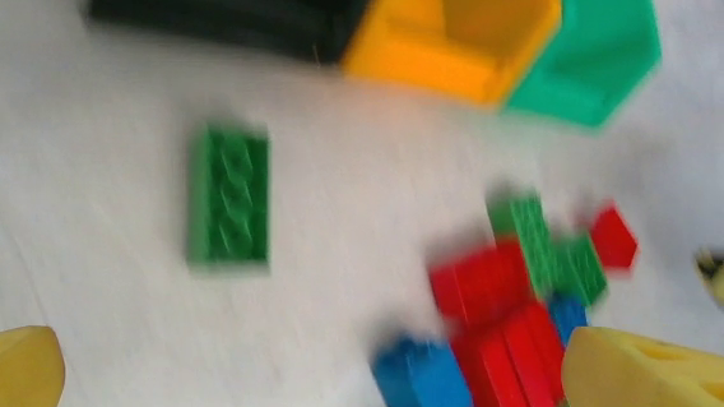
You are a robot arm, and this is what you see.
Operator: If the blue brick at pixel (422,385) were moved farther out on its current side of the gripper, which way would it go in the image, right or left?
Robot: right
Operator: Would an arrow drawn from the gripper pointing away from the blue brick at pixel (422,385) aim to the right or left?
Robot: left
Operator: To push the small green studded plastic brick at pixel (230,157) off the farther of the photo's left and right edges, which side of it do I poke, left or right?
Robot: left
